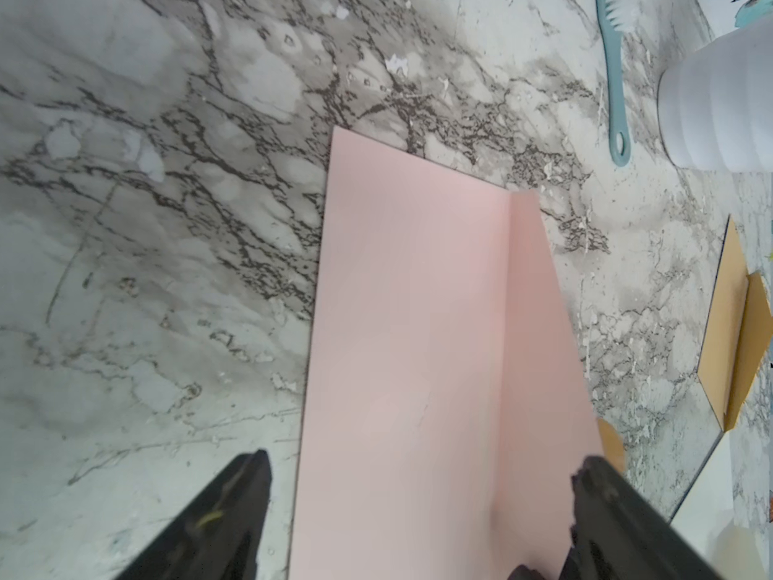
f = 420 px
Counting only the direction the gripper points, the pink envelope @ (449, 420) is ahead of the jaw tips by 7.1 centimetres.
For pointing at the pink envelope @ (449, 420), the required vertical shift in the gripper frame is down.
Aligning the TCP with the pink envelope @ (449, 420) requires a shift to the right.
